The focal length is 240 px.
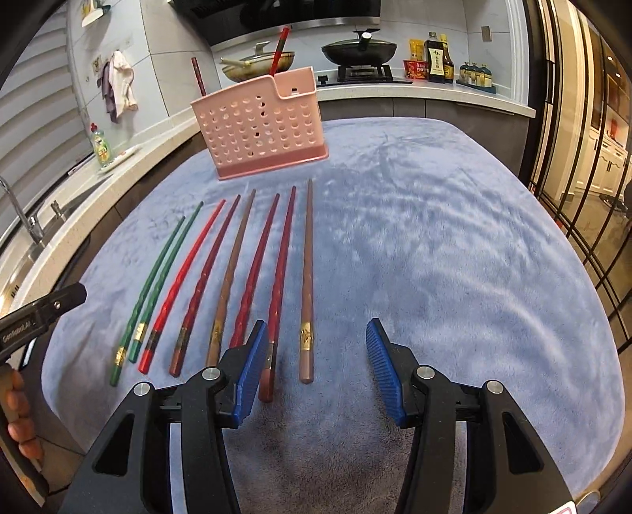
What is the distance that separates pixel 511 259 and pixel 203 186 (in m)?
0.434

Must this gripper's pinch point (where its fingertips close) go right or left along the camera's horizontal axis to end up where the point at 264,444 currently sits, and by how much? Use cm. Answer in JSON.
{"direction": "left", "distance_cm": 3.1}

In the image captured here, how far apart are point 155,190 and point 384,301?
0.525 m

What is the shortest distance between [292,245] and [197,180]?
0.303 m

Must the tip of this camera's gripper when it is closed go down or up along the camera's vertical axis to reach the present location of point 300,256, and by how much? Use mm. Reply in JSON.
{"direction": "up", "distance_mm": 44}

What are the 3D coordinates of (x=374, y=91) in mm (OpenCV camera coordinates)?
(183, -565, 631)

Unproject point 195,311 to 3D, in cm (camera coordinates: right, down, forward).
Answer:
(-10.0, 3.8, 18.1)

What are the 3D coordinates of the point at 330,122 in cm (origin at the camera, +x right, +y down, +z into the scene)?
(3.0, -33.4, 50.2)

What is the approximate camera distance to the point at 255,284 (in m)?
0.191

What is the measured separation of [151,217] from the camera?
1.106 feet

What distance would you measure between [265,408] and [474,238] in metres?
0.208

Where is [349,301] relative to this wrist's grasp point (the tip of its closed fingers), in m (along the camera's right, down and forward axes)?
(0.021, -0.012, 0.037)

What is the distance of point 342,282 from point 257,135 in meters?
0.263

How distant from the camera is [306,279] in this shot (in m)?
0.185

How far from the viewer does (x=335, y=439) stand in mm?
105

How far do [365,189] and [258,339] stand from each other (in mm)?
212

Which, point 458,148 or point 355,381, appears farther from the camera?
point 458,148

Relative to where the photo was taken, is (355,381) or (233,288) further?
(233,288)

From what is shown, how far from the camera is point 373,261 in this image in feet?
0.610

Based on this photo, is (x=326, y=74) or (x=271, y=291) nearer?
(x=271, y=291)

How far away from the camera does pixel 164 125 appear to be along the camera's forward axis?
695 millimetres

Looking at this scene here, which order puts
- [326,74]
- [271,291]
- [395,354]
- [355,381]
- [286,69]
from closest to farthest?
1. [395,354]
2. [355,381]
3. [271,291]
4. [286,69]
5. [326,74]

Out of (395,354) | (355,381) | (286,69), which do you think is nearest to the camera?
(395,354)

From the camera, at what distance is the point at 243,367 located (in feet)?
0.274

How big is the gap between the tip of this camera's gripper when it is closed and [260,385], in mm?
51

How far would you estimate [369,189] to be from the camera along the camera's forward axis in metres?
0.258

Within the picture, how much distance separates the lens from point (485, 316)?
13.4 cm
